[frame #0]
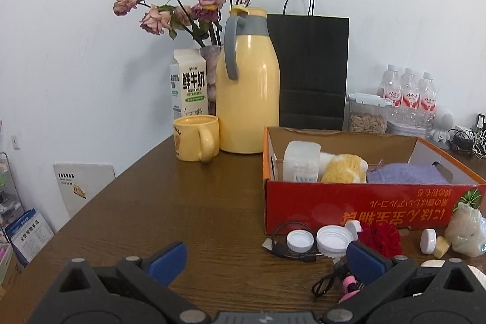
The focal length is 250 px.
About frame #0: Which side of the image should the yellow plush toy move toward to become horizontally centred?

left

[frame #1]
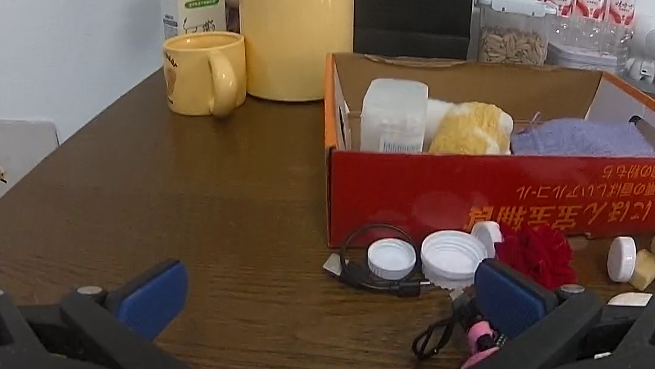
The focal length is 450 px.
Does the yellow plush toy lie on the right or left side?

right

